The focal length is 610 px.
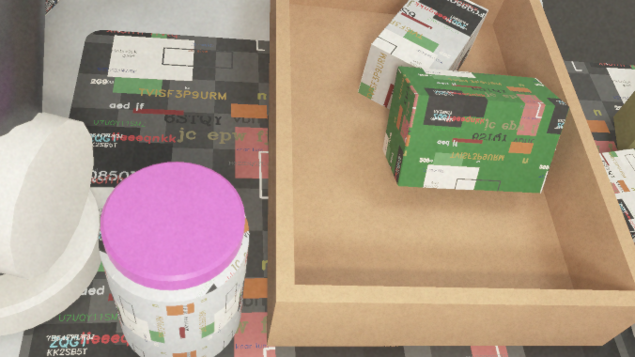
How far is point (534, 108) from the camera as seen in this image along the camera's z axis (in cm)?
46.5

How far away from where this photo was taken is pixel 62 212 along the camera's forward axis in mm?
381

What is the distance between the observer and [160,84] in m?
0.555

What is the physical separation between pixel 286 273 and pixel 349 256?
106mm

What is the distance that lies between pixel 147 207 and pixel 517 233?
32.0cm

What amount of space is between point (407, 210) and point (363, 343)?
0.411ft

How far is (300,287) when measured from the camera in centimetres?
37.6

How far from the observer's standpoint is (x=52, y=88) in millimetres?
535

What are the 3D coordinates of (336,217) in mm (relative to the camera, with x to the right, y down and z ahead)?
(16, 32, 495)

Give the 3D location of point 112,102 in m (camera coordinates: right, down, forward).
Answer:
(-0.177, -0.065, 0.535)

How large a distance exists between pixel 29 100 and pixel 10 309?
137mm

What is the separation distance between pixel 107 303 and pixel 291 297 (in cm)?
14.4

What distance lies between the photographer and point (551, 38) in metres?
0.558

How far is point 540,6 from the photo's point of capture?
58.5 cm

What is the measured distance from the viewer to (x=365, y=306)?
0.381 m

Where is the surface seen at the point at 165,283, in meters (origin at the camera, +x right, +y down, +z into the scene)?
(-0.076, 0.053, 0.311)

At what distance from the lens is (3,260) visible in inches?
13.19
